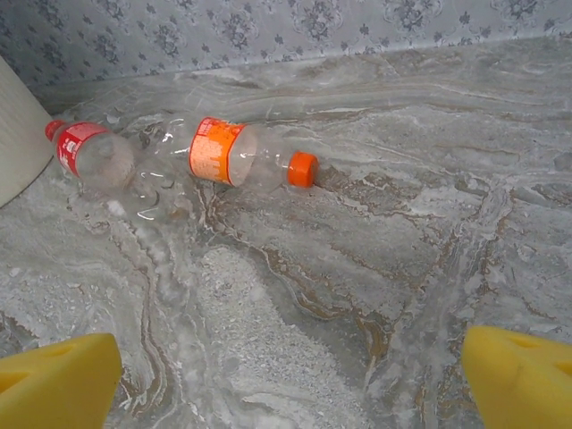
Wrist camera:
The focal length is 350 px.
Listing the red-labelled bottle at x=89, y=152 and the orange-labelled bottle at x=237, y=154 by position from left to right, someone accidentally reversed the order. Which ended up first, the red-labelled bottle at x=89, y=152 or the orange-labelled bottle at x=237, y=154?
the orange-labelled bottle
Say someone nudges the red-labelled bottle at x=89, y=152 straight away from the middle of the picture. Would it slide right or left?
left
